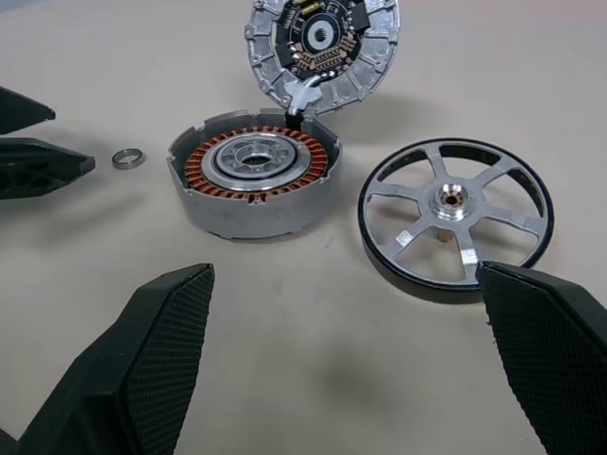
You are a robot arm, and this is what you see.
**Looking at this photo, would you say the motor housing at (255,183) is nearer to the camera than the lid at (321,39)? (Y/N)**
Y

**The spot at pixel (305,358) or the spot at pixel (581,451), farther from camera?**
the spot at pixel (305,358)

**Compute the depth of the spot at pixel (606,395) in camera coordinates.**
6 cm

